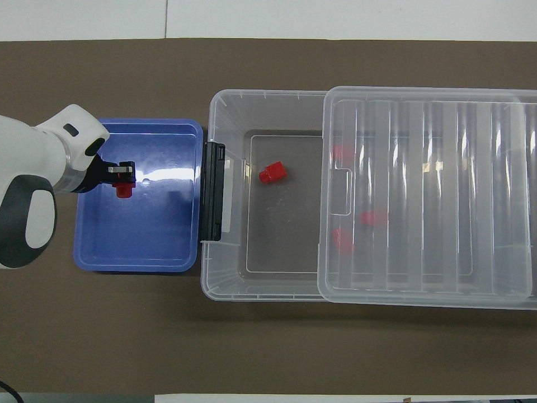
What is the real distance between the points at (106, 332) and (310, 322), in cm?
43.6
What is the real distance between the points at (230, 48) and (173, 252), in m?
0.482
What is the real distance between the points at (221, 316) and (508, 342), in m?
0.618
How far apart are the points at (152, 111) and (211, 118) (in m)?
0.263
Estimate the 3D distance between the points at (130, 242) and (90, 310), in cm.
16.6
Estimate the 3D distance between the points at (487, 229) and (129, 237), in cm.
73.5
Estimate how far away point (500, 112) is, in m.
0.727
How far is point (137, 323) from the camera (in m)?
0.818
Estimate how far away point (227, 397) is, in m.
0.813
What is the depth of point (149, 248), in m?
0.840
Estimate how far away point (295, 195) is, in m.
0.854
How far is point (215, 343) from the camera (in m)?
0.820
